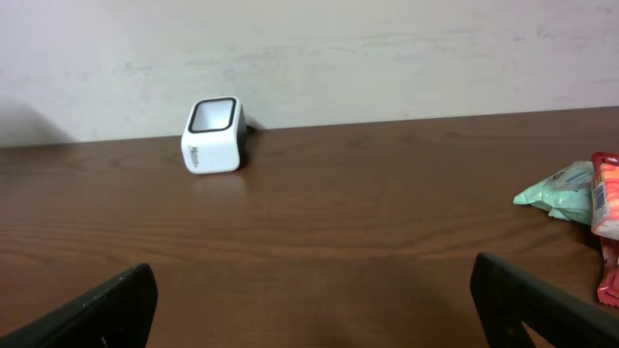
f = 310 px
Which is nearest the camera out of the surface at x=470, y=264 and the surface at x=147, y=243?
The surface at x=470, y=264
Which is the closer of the two, the surface at x=402, y=239 or the surface at x=493, y=52?
The surface at x=402, y=239
closer to camera: the surface at x=94, y=19 or the surface at x=418, y=275?
The surface at x=418, y=275
